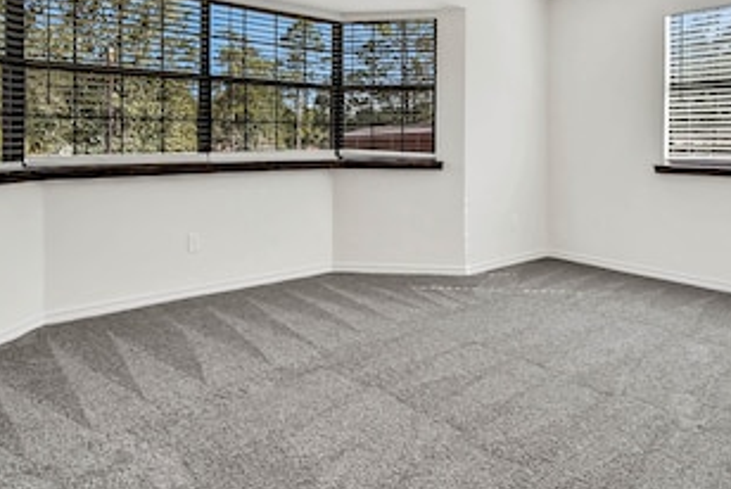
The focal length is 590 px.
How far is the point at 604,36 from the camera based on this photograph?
473 centimetres

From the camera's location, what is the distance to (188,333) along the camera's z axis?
3.33 metres

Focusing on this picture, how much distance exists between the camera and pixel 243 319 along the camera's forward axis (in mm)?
3581

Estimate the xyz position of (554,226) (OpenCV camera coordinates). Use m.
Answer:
(1.71, -0.21, 5.39)

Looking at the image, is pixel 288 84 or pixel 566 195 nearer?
pixel 288 84

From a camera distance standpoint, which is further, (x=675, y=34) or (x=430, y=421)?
(x=675, y=34)

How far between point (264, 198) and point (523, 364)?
2.18m

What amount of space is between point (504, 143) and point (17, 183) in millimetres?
3553

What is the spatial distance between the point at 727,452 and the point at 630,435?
312mm

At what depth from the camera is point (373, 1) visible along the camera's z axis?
4.16 m

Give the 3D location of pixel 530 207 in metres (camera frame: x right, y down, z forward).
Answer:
(1.46, -0.37, 5.23)

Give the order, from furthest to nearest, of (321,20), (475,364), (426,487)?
(321,20) → (475,364) → (426,487)

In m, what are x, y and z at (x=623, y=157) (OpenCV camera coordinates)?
(2.12, -0.75, 4.80)

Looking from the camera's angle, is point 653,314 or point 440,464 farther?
point 653,314

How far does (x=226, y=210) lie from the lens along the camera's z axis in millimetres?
4097

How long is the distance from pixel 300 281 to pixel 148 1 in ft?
7.27

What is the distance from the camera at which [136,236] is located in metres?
3.72

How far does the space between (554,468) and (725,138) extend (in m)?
3.29

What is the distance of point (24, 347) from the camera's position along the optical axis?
3.09m

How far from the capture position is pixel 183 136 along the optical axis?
155 inches

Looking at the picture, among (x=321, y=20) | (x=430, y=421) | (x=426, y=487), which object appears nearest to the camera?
(x=426, y=487)

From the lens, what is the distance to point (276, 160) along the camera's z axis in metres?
4.24

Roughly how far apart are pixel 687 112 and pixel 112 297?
4.29 meters
